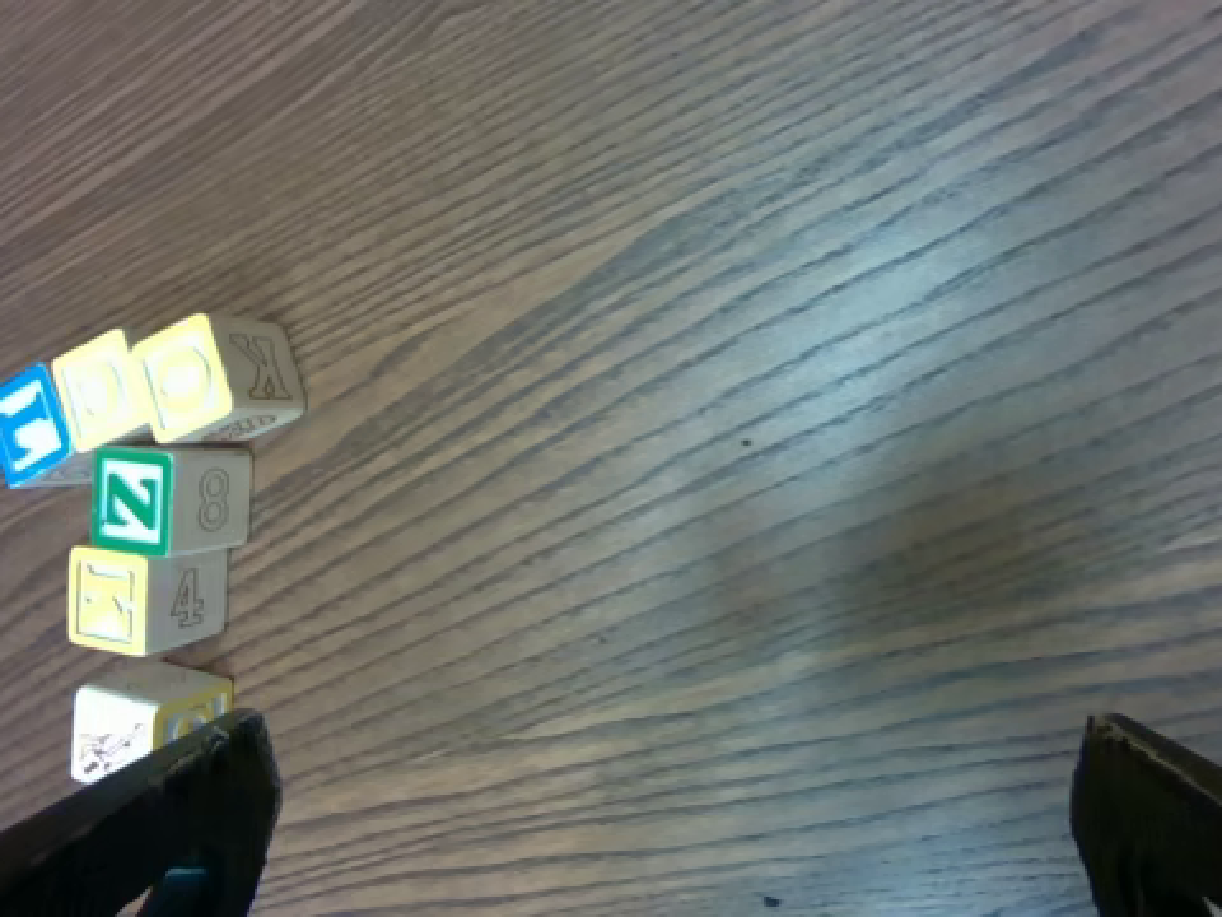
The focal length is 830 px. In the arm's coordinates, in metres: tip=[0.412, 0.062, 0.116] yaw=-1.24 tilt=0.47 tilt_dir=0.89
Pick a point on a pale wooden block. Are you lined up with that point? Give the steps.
Pale wooden block: pixel (143, 599)
Going straight down, the gripper lands at: (795, 572)
Gap right in the picture ≈ -0.184 m
Gap up in the picture ≈ -0.013 m
Picture right, in the arm's axes = (cos(yaw), sin(yaw)) = (cos(-1.24), sin(-1.24)) = (0.325, -0.946)
Picture up, in the arm's axes = (-sin(yaw), cos(yaw)) = (0.946, 0.325)
Move = gap right × picture right + gap up × picture up = -0.184 × (0.325, -0.946) + (-0.013) × (0.946, 0.325) = (-0.072, 0.170) m
New position = tip + move = (0.412, 0.062) + (-0.072, 0.170) = (0.340, 0.232) m
Distance to move = √((-0.072)² + 0.170²) = 0.185 m
Lined up (within 0.02 m)? 0.185 ≥ 0.02, so no
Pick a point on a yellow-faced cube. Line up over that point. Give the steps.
Yellow-faced cube: pixel (154, 701)
Going straight down, the gripper lands at: (795, 572)
Gap right in the picture ≈ -0.184 m
Gap up in the picture ≈ -0.044 m
Picture right, in the arm's axes = (cos(yaw), sin(yaw)) = (cos(-1.24), sin(-1.24)) = (0.325, -0.946)
Picture up, in the arm's axes = (-sin(yaw), cos(yaw)) = (0.946, 0.325)
Move = gap right × picture right + gap up × picture up = -0.184 × (0.325, -0.946) + (-0.044) × (0.946, 0.325) = (-0.101, 0.160) m
New position = tip + move = (0.412, 0.062) + (-0.101, 0.160) = (0.311, 0.222) m
Distance to move = √((-0.101)² + 0.160²) = 0.189 m
Lined up before moving (within 0.02 m)? 0.189 ≥ 0.02, so no
